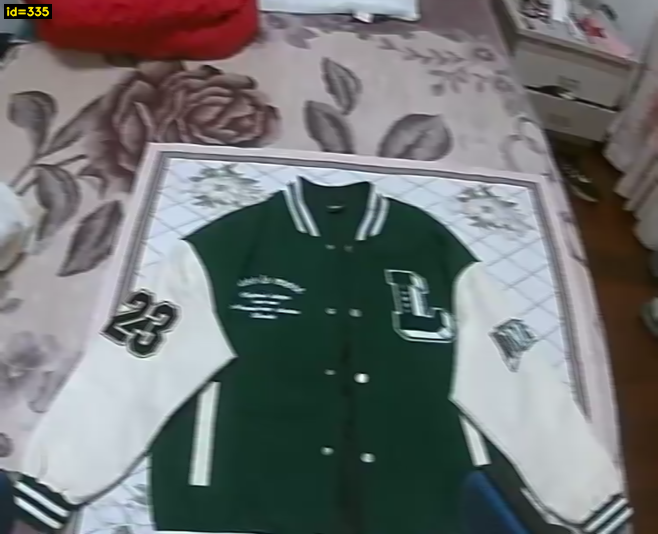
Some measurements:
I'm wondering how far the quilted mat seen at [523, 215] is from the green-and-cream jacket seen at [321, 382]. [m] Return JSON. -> {"estimate_m": 0.559}
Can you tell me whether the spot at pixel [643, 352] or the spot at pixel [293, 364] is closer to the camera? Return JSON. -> {"estimate": "spot at pixel [293, 364]"}
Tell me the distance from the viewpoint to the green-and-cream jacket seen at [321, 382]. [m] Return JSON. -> {"estimate_m": 0.773}
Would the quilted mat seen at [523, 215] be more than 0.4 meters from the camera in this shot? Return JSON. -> {"estimate": true}
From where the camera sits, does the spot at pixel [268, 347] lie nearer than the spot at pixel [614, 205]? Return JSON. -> {"estimate": true}
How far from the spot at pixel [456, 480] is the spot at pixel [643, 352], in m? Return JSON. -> {"estimate_m": 1.049}
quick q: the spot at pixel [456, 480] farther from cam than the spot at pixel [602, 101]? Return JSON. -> {"estimate": false}
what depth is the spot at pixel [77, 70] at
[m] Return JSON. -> {"estimate_m": 1.205}
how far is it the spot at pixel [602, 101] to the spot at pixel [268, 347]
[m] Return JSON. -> {"estimate_m": 1.606}
